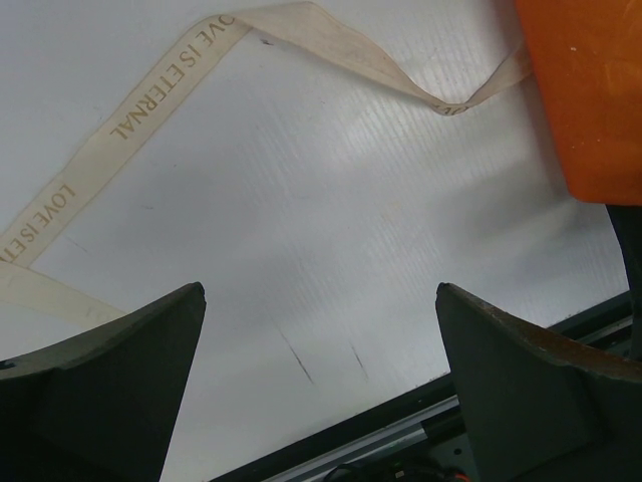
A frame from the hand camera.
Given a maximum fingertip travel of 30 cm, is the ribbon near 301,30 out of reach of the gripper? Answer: nope
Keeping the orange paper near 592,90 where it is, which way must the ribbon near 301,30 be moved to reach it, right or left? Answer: right
